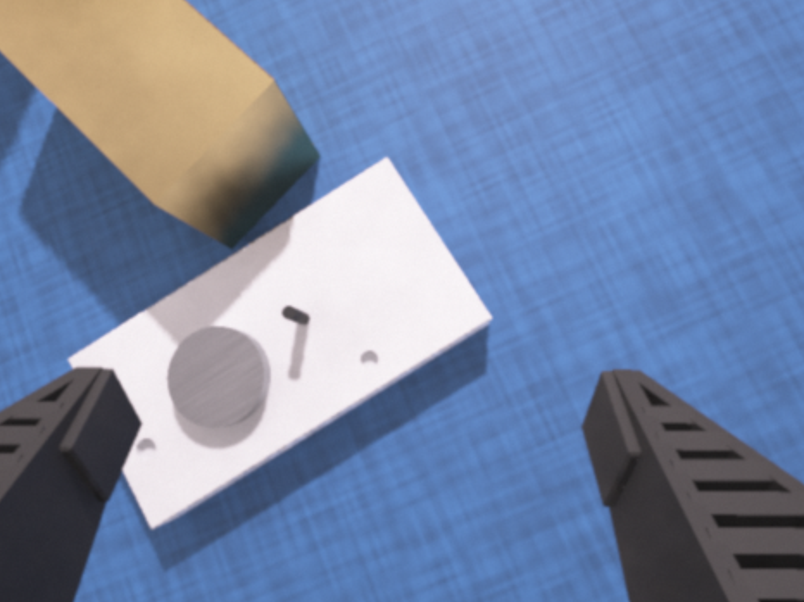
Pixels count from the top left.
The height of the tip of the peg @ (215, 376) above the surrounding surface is 0.7 cm.
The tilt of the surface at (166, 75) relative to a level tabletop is 0°.
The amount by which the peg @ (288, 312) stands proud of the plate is 1.7 cm.
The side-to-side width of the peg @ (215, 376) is 3.3 cm.
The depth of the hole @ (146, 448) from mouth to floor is 0.4 cm.
